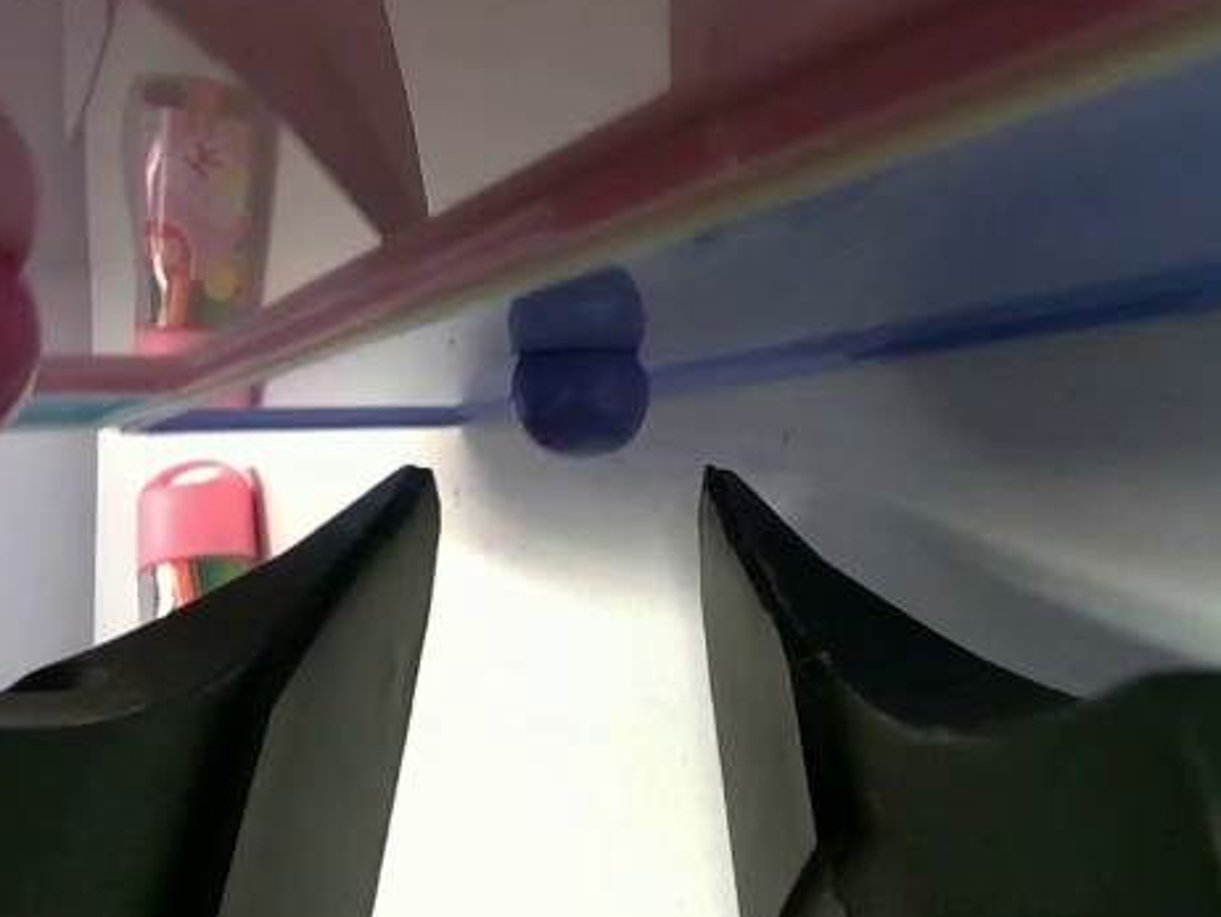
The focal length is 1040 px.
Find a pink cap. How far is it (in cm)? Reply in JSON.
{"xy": [202, 503], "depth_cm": 38.2}
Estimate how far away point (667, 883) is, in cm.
18.8
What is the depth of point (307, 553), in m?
0.108
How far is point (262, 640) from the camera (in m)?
0.084
